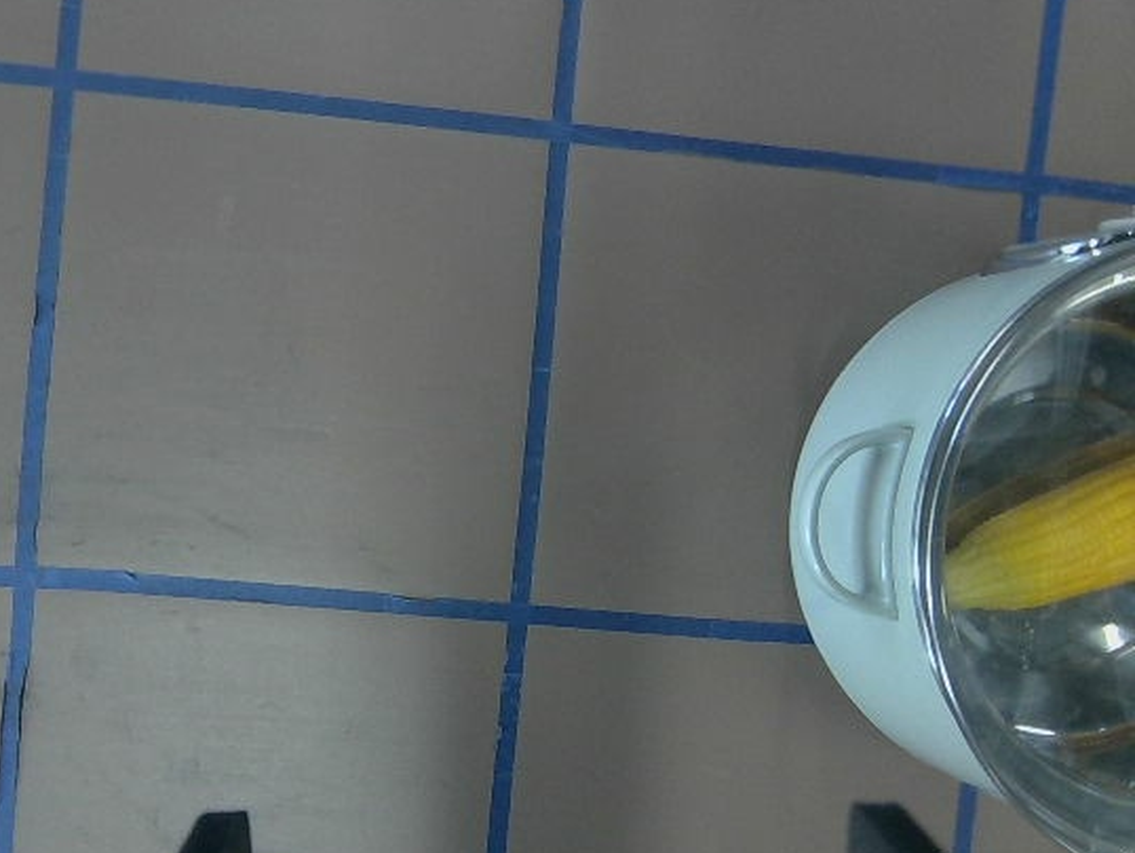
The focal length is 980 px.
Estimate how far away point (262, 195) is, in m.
0.472
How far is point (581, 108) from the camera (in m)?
0.480
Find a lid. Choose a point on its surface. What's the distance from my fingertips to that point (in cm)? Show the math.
Where the fingertips would meet: pixel (541, 829), depth ≈ 16.0 cm
Lid: pixel (1024, 554), depth ≈ 41.0 cm
Forward = object depth - fingertip depth = 41.0 - 16.0 = 25.0 cm
Right of the fingertips ≈ 22.2 cm
Down from the fingertips ≈ -2.4 cm
Total distance = sqrt(forward^2 + right^2 + down^2) = sqrt(25.0^2 + 22.2^2 + (-2.4)^2) = 33.5 cm
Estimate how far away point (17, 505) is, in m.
0.468
